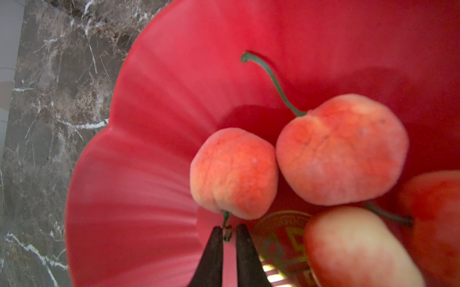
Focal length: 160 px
Is it the peach located at [233, 168] or the red bowl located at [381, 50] that's closer to the gripper fingers?
Answer: the peach
